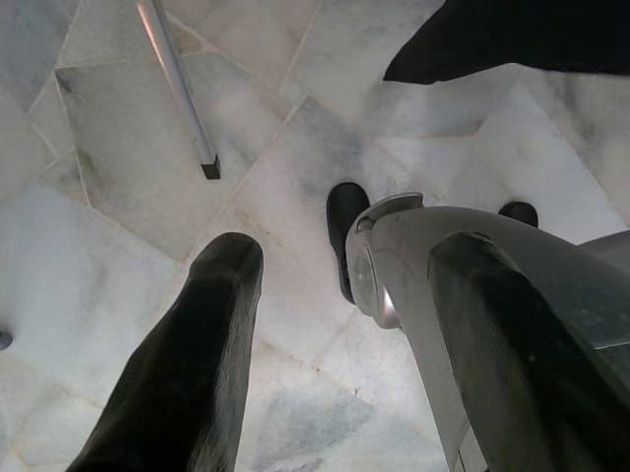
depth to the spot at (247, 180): 60 centimeters.
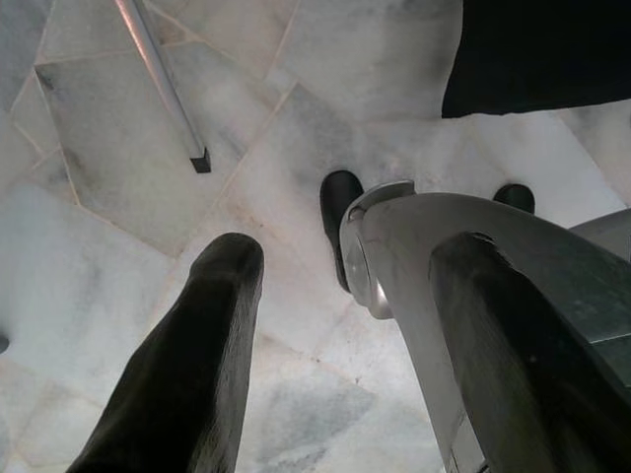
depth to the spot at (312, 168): 59 centimeters.
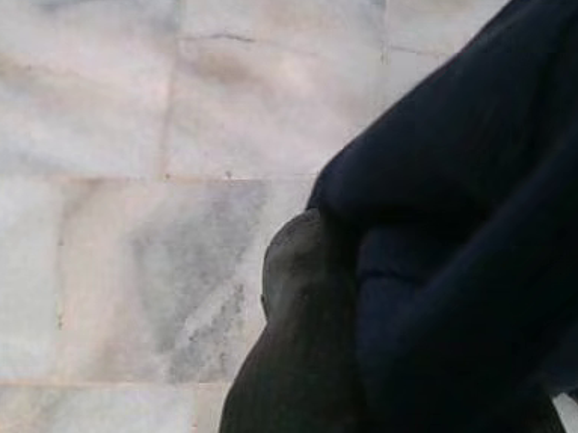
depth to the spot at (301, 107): 77 centimeters.
